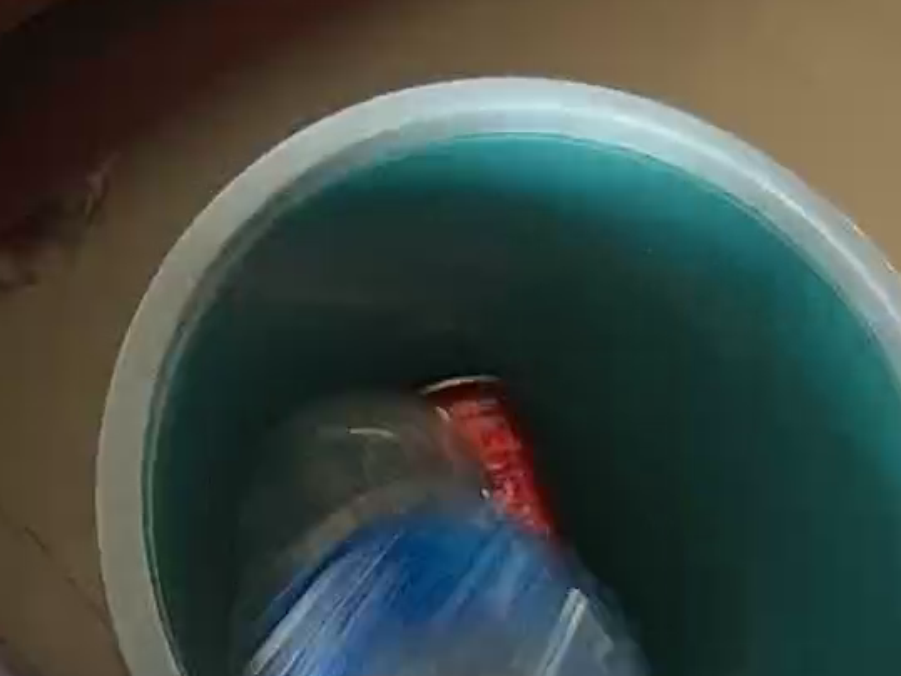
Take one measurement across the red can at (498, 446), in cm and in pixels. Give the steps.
Real size ≈ 7.1 cm
Endpoints: (455, 378), (555, 534)
Size in pixels = sqrt((555 - 455)^2 + (534 - 378)^2) = 185 px
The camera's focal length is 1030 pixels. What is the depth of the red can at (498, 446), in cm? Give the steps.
Distance from the camera = focal length * real size / size in pixels = 1030 * 7.1 / 185 = 39.5 cm
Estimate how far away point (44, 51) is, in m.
0.455
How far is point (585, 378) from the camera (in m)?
0.388
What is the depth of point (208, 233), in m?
0.242
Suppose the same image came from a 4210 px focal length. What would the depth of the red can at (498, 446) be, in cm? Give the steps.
Distance from the camera = focal length * real size / size in pixels = 4210 * 7.1 / 185 = 161.6 cm
